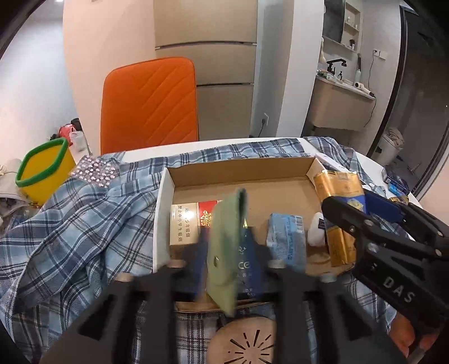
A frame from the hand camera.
Question: I'd like the distance from the camera to the point at 116,263. Use a full sentence.
Answer: The camera's distance to the point at 116,263 comes out to 6.5 inches.

Question: Tell me how far into the scene the point at 91,128 sits, measured from the camera. Use a full sentence.
Answer: The range from the camera to the point at 91,128 is 47.7 inches.

Question: Need depth of the point at 263,91 from the camera. Use a full sentence.
Answer: Looking through the camera, the point at 263,91 is about 48.8 inches away.

Question: What's the distance to the point at 134,210 from the camera position? Use a full sentence.
Answer: The camera sees the point at 134,210 at a depth of 8.7 inches.

Question: Find the depth of the point at 96,109. Use a full sentence.
Answer: The point at 96,109 has a depth from the camera of 43.4 inches.

Question: Range to the point at 195,109? Use a full sentence.
Answer: From the look of it, the point at 195,109 is 17.1 inches from the camera.

Question: Camera distance of the point at 299,308? Use a full sentence.
Answer: The z-distance from the camera to the point at 299,308 is 1.9 inches.

